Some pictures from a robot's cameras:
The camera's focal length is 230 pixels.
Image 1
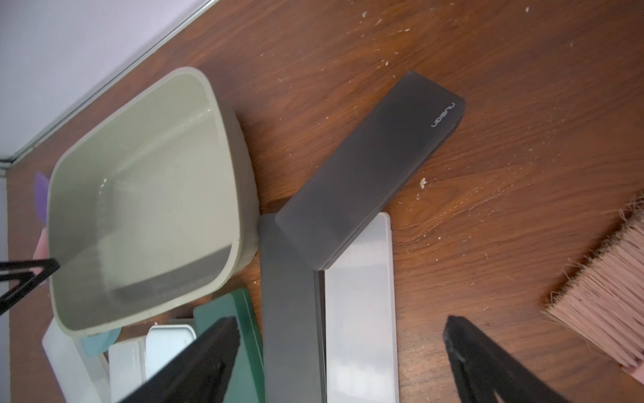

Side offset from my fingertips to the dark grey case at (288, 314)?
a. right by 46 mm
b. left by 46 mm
b
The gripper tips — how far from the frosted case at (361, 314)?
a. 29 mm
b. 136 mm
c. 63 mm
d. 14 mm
b
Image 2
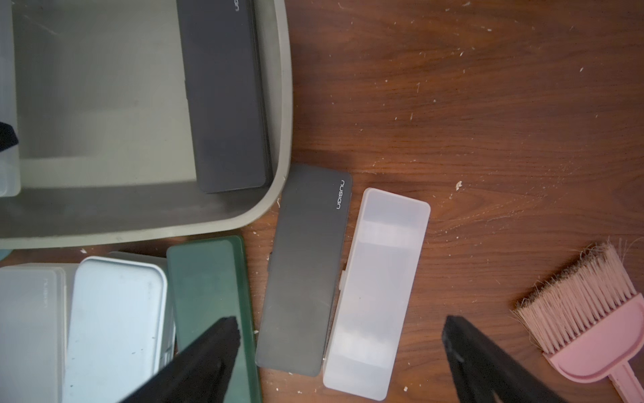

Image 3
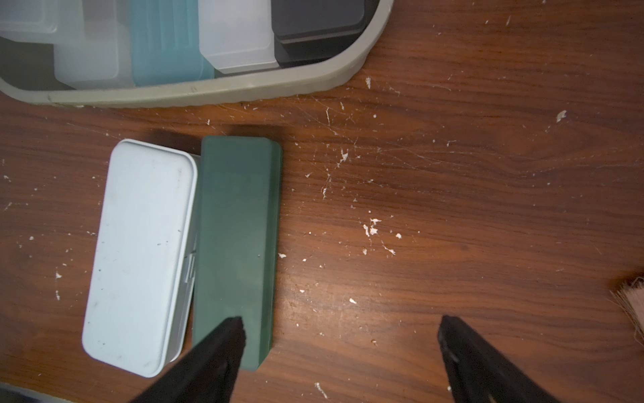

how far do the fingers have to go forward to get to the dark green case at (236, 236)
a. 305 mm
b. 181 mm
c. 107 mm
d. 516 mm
c
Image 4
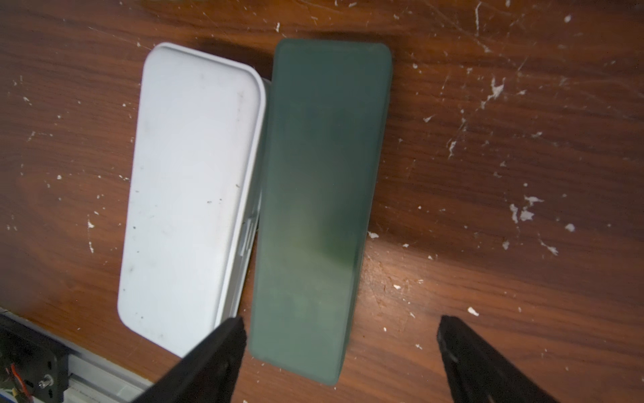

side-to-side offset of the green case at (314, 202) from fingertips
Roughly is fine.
Left by 10 mm
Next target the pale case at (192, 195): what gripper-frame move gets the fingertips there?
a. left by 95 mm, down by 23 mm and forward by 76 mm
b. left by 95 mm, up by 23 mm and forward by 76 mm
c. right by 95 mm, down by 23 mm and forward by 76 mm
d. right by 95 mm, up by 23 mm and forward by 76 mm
b
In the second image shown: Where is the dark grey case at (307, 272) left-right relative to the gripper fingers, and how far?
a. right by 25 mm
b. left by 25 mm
b
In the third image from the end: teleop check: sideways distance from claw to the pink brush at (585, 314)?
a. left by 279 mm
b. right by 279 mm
b
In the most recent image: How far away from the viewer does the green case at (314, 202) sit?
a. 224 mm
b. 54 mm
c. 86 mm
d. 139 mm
d
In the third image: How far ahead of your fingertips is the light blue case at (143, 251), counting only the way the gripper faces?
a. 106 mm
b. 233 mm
a
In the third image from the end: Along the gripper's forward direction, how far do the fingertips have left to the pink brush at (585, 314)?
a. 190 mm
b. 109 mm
b
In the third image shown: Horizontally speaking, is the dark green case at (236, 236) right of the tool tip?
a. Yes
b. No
b
